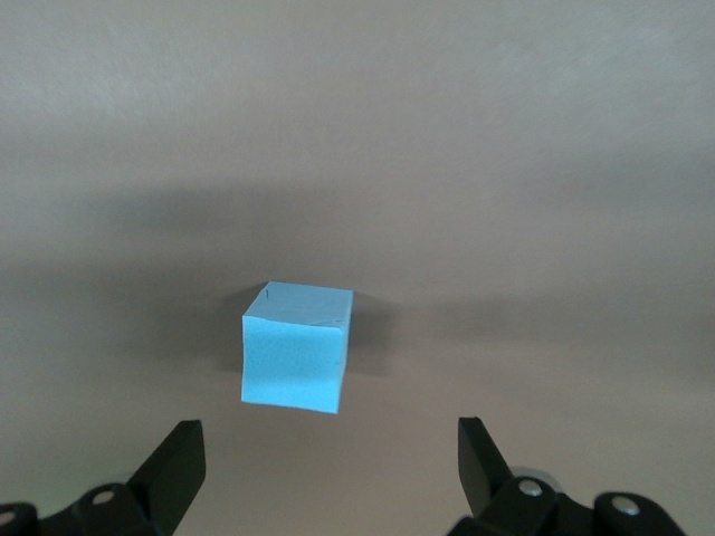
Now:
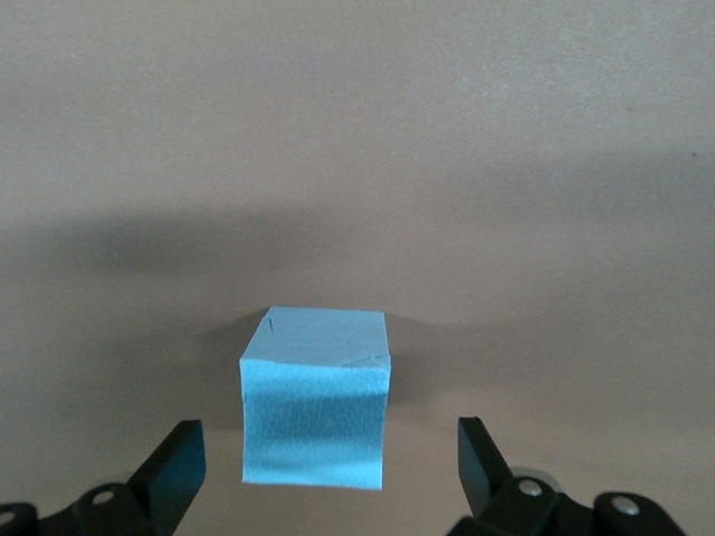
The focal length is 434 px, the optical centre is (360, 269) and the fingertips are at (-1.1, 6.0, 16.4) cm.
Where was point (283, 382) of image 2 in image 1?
[270, 333]
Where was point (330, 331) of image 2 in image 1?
[309, 301]
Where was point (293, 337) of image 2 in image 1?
[281, 304]
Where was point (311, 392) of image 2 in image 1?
[289, 341]
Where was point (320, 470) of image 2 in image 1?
[294, 396]
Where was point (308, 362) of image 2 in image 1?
[289, 321]
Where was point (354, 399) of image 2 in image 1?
[319, 348]
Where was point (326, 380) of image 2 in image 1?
[300, 334]
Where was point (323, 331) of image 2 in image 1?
[304, 300]
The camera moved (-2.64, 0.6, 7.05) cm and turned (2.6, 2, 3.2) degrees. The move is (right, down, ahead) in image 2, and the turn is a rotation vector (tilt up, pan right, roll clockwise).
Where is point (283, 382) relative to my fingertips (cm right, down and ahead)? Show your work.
Match in image 1: (270, 333)
Lens distortion: small
With the camera's turn undone = (270, 333) rotated by (-2.6, -2, -3.2) degrees = (258, 359)
Shift in x = 258 - 283 = -25 px
Pixels from centre = 258 - 360 = -102 px
Depth = (focal length * move right - pixels from centre * move ahead) / shift = (434 * (-2.64) - (-102) * 7.05) / (-25) = (-1145.76 - (-719.1)) / (-25) = -426.66 / (-25) = 17.1 cm
Right of the camera = (x - centre x) * depth / focal length = (283 - 360) * 17.1 / 434 = -3.0 cm
Down from the camera = (y - centre y) * depth / focal length = (382 - 269) * 17.1 / 434 = 4.5 cm
From the fingertips = (right, down, depth) - fingertips = (-3.0, 4.5, 17.1) - (-1.1, 6.0, 16.4) = (-1.9, -1.5, 0.7) cm
Between the fingers? maybe
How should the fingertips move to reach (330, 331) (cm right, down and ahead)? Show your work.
Match in image 1: (309, 301)
Lens distortion: small
With the camera's turn undone = (309, 301) rotated by (-2.6, -2, -3.2) degrees = (296, 324)
Shift in x = 296 - 330 = -34 px
Pixels from centre = 296 - 360 = -64 px
Depth = (focal length * move right - pixels from centre * move ahead) / shift = (434 * (-2.64) - (-64) * 7.05) / (-34) = (-1145.76 - (-451.2)) / (-34) = -694.56 / (-34) = 20.4 cm
Right of the camera = (x - centre x) * depth / focal length = (330 - 360) * 20.4 / 434 = -1.4 cm
Down from the camera = (y - centre y) * depth / focal length = (331 - 269) * 20.4 / 434 = 2.9 cm
From the fingertips = (right, down, depth) - fingertips = (-1.4, 2.9, 20.4) - (-1.1, 6.0, 16.4) = (-0.3, -3.1, 4.0) cm
Between the fingers? no
